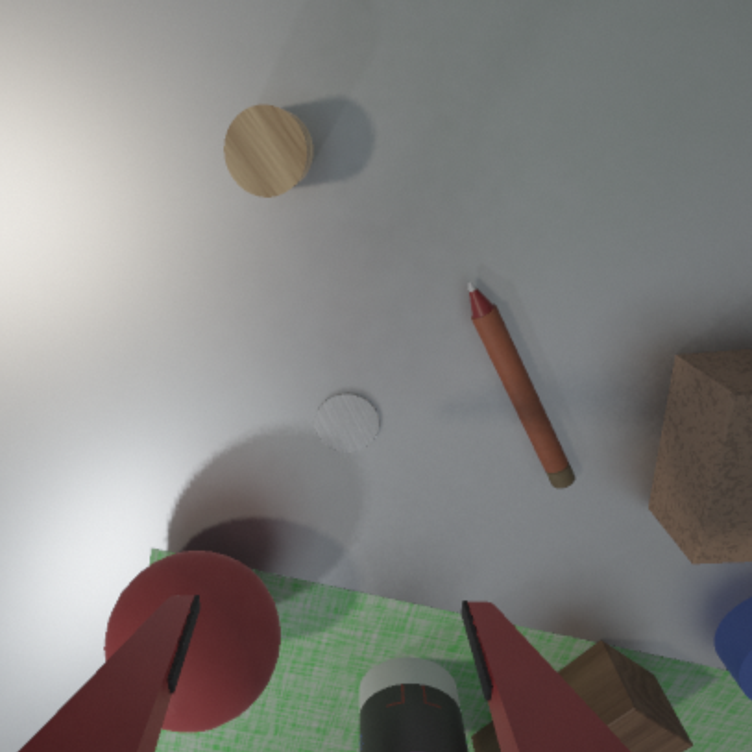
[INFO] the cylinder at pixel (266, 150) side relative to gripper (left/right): left
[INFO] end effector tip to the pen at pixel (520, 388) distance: 109 millimetres
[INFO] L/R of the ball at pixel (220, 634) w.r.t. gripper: left
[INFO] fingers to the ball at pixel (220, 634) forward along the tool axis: 47 millimetres
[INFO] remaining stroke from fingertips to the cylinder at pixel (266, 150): 68 millimetres
